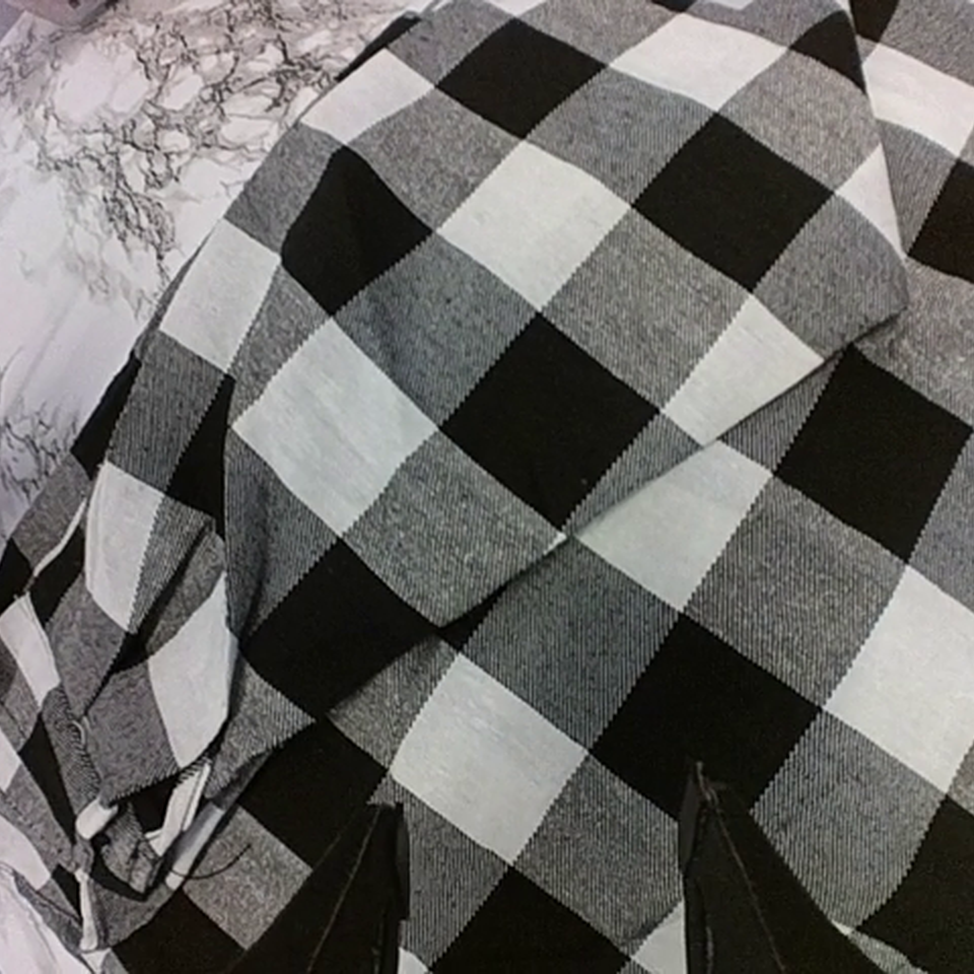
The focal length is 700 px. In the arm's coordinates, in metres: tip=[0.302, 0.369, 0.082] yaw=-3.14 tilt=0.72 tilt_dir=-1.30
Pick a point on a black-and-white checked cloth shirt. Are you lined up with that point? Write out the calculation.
Black-and-white checked cloth shirt: pixel (660, 386)
Spot straight below the gripper: (585, 766)
Gap right in the picture ≈ 0.021 m
Gap up in the picture ≈ 0.086 m
Picture right, in the arm's axes = (cos(yaw), sin(yaw)) = (cos(-3.14), sin(-3.14)) = (-1.000, -0.002)
Picture up, in the arm's axes = (-sin(yaw), cos(yaw)) = (0.002, -1.000)
Move = gap right × picture right + gap up × picture up = 0.021 × (-1.000, -0.002) + 0.086 × (0.002, -1.000) = (-0.021, -0.086) m
Target = tip + move = (0.302, 0.369) + (-0.021, -0.086) = (0.281, 0.283) m
Length of the move = √((-0.021)² + (-0.086)²) = 0.089 m
Lined up (within 0.02 m)? 0.089 ≥ 0.02, so no
